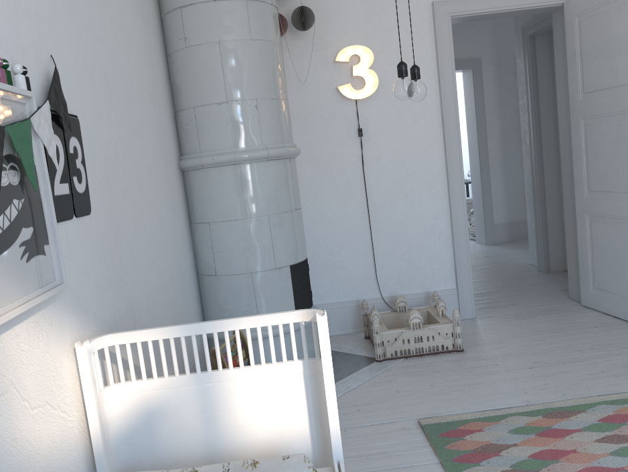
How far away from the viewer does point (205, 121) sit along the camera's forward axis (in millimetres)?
3365

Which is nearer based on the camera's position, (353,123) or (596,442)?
(596,442)

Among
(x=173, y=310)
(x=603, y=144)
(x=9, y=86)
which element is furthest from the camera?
(x=603, y=144)

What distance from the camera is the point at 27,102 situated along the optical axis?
1.42m

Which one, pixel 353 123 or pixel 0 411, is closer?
pixel 0 411

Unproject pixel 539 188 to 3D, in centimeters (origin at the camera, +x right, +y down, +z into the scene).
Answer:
(199, -42, 528)

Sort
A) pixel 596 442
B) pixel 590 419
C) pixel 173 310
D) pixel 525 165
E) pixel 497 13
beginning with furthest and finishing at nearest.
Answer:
1. pixel 525 165
2. pixel 497 13
3. pixel 173 310
4. pixel 590 419
5. pixel 596 442

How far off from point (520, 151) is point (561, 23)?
323 cm

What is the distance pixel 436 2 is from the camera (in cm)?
394

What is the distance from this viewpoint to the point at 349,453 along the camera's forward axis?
8.16ft

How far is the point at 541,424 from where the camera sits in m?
2.54

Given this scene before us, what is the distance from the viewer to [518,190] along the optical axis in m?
7.23

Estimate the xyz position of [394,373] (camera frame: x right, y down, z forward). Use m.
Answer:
(0.45, 0.77, 3.33)

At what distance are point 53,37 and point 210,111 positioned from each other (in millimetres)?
1648

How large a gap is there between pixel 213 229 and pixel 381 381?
4.22ft

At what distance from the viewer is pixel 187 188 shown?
3.57 meters

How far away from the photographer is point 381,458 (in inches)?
95.1

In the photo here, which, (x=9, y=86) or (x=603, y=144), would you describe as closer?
(x=9, y=86)

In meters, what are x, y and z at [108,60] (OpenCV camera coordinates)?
(-0.79, -0.67, 2.28)

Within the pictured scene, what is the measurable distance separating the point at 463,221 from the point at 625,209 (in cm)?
99

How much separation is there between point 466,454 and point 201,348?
1682 mm

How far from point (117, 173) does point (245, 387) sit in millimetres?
998

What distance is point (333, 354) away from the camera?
12.4 ft
